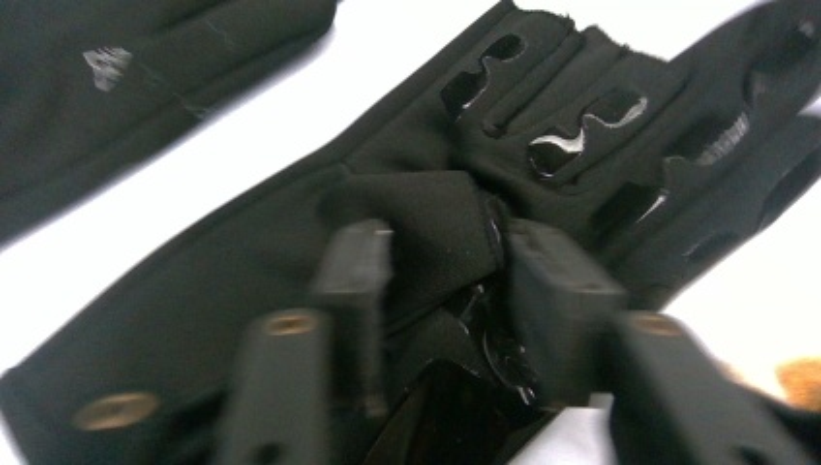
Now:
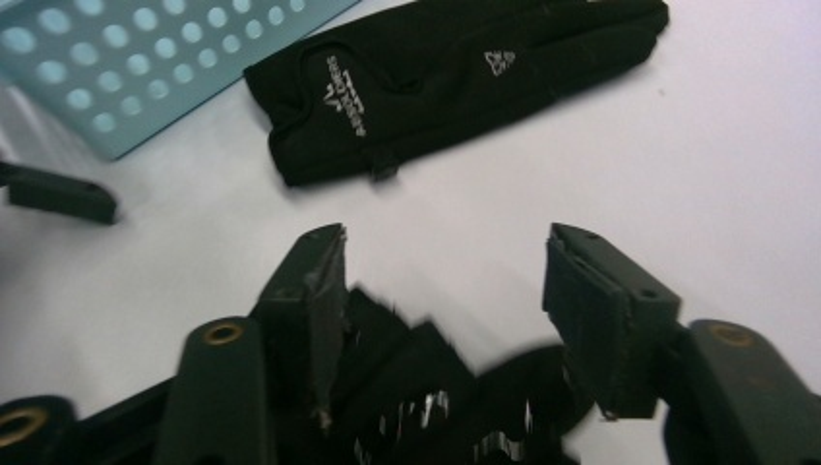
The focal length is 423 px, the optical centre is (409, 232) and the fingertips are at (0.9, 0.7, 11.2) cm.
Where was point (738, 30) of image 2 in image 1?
out of view
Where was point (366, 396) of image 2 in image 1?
out of view
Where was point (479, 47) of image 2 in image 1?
[75, 45]
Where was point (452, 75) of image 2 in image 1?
[36, 100]
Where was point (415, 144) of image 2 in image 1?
out of view
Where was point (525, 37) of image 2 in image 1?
[146, 19]
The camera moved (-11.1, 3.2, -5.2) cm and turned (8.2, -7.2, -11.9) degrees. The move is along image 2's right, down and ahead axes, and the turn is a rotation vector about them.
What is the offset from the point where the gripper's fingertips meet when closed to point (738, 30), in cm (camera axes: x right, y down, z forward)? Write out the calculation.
In image 1: out of view, so can't triangulate
Depth ≈ 22.1 cm
Right of the camera ≈ 17.4 cm
Down from the camera ≈ -10.7 cm
Offset = (right, down, depth) - fingertips = (17.4, -10.7, 22.1) - (0.9, 0.7, 11.2) = (16.5, -11.4, 10.9) cm
Between the fingers? no
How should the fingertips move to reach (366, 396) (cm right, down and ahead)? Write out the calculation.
In image 1: out of view, so can't triangulate
Depth ≈ 12.8 cm
Right of the camera = (x - centre x) × depth / focal length = (366 - 409) × 12.8 / 423 = -1.3 cm
Down from the camera = (y - centre y) × depth / focal length = (396 - 232) × 12.8 / 423 = 5.0 cm
Offset = (right, down, depth) - fingertips = (-1.3, 5.0, 12.8) - (0.9, 0.7, 11.2) = (-2.2, 4.3, 1.6) cm
Between the fingers? no
